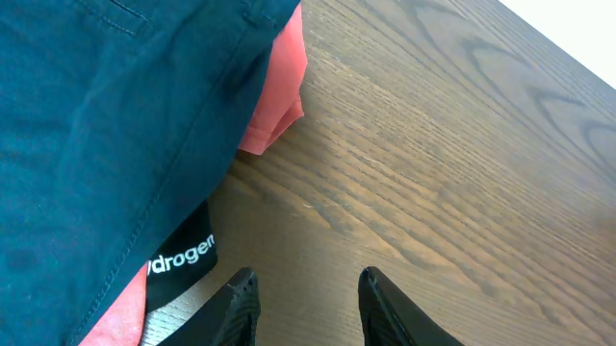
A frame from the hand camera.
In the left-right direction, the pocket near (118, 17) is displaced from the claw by 110 millimetres to the left.
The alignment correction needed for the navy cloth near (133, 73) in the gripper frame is 98 millimetres to the left and 46 millimetres up.
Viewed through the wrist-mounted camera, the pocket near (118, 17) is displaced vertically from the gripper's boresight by 75 millimetres up.
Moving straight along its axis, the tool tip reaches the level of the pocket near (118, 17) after 128 millimetres.
